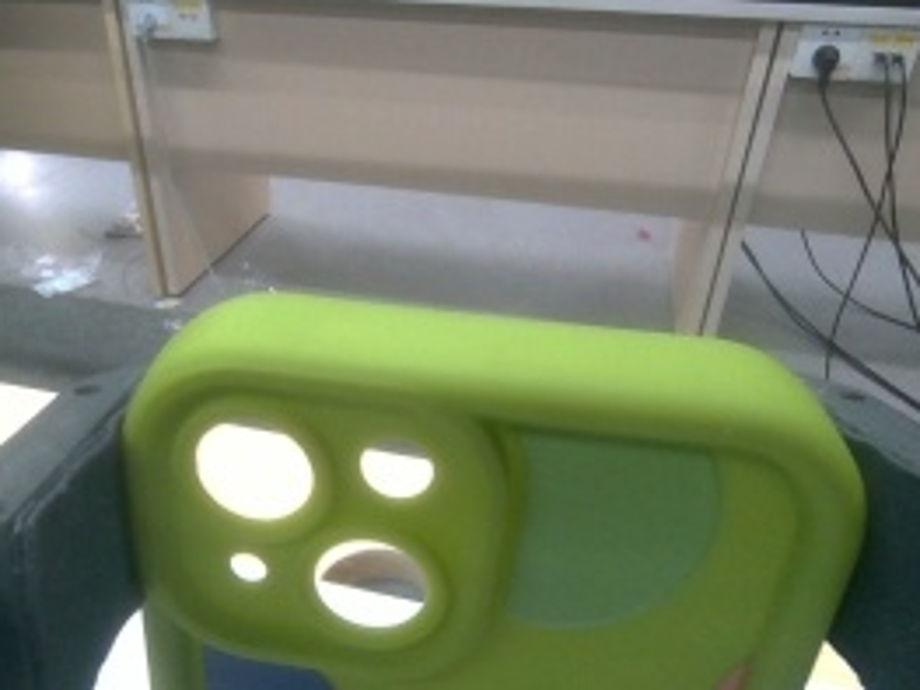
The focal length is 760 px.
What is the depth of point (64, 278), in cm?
186.0
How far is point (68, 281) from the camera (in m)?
1.85
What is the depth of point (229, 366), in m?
0.08
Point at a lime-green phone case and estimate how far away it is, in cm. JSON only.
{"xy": [501, 523], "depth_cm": 7.9}
